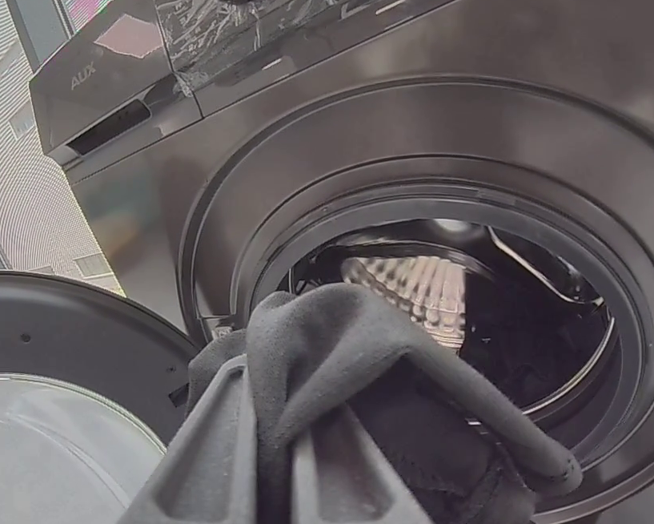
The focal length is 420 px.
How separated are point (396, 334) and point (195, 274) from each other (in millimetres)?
322

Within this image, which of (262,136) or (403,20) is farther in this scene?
(262,136)

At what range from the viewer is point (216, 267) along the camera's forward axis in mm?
360

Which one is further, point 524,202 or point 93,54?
point 93,54

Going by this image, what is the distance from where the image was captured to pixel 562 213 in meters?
0.236

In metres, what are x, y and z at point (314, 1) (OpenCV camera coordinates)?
(-0.003, -0.143, 0.201)

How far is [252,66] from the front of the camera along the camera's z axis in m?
0.238

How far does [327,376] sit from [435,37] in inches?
7.53

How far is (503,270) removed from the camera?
57.9 centimetres

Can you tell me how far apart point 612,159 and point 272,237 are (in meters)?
0.233

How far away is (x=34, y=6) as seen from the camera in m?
0.940

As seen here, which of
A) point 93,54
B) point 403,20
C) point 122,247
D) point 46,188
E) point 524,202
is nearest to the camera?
point 403,20

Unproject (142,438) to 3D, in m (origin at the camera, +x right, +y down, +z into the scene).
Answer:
(-0.159, 0.168, 0.359)

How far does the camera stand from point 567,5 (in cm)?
16.9

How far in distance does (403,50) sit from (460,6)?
0.130ft

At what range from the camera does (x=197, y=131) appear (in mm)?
281

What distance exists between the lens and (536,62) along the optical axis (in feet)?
0.625

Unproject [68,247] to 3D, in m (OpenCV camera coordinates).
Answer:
(-1.086, -0.010, 1.584)

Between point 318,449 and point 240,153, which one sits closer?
point 318,449

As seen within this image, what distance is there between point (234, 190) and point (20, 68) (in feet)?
5.219

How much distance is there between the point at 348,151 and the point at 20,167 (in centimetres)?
187.2

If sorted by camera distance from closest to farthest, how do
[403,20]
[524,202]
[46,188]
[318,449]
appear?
[318,449], [403,20], [524,202], [46,188]

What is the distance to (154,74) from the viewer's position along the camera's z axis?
25.8 centimetres
